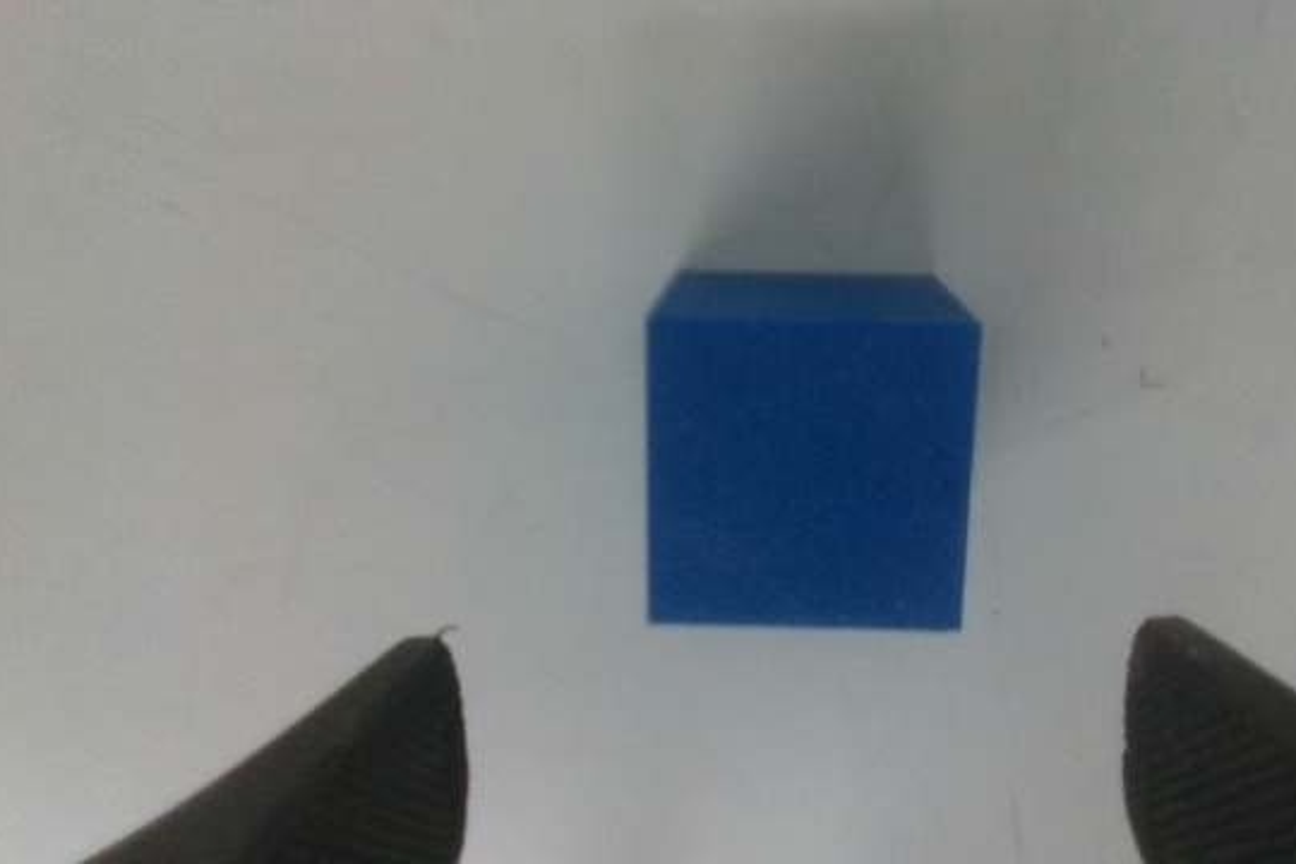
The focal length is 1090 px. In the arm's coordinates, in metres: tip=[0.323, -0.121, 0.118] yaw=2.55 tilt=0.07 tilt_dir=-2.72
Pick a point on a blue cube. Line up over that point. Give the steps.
Blue cube: at (812, 368)
Going straight down, the gripper lands at: (770, 550)
Error right in the picture ≈ 0.007 m
Error up in the picture ≈ 0.027 m
Picture right, in the arm's axes = (cos(yaw), sin(yaw)) = (cos(2.55), sin(2.55)) = (-0.830, 0.558)
Picture up, in the arm's axes = (-sin(yaw), cos(yaw)) = (-0.558, -0.830)
Move = error right × picture right + error up × picture up = 0.007 × (-0.830, 0.558) + 0.027 × (-0.558, -0.830) = (-0.021, -0.019) m
New position = tip + move = (0.323, -0.121) + (-0.021, -0.019) = (0.302, -0.140) m
Distance to move = √((-0.021)² + (-0.019)²) = 0.028 m
Lined up already (within 0.02 m)? 0.028 ≥ 0.02, so no
